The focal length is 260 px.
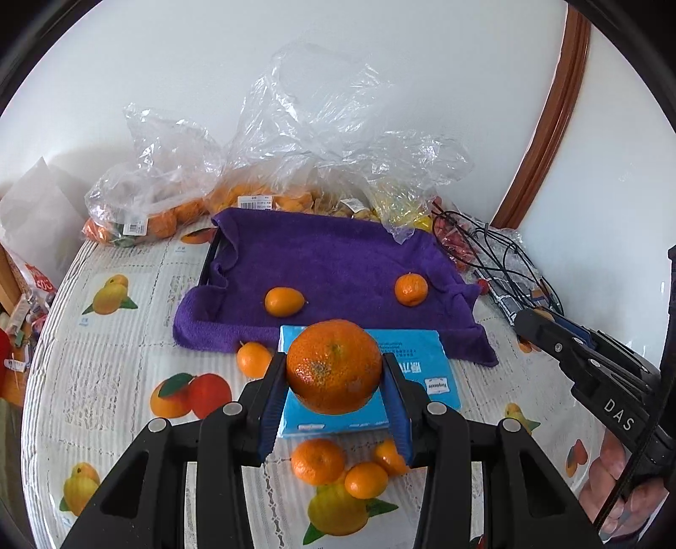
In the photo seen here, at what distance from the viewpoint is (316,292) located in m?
0.317

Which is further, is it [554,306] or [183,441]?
[554,306]

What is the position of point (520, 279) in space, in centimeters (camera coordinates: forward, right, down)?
(44.2, 39.3, -3.0)

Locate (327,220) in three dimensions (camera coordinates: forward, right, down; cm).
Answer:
(38.2, -0.9, -11.0)

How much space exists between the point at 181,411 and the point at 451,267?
15.18 inches

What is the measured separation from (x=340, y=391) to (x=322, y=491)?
0.149 meters

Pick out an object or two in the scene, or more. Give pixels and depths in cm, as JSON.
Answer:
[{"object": "mandarin", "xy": [334, 365], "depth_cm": 9.8}, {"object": "counter", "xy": [127, 338], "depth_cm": 21.4}, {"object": "purple towel", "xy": [338, 262], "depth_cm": 36.4}]

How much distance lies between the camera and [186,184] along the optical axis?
9.56 inches

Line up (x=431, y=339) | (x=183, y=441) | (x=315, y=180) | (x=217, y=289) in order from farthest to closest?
1. (x=315, y=180)
2. (x=217, y=289)
3. (x=431, y=339)
4. (x=183, y=441)

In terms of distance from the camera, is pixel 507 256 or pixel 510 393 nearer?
pixel 510 393

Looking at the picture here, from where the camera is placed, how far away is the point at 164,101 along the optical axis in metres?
0.282

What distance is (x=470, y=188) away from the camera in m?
0.557

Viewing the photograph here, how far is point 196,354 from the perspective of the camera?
23.0 centimetres

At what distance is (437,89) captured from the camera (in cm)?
36.2

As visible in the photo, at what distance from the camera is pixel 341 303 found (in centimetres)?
31.3

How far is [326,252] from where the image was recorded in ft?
1.225

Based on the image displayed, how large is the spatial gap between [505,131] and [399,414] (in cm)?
69.2

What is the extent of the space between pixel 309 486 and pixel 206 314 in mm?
187
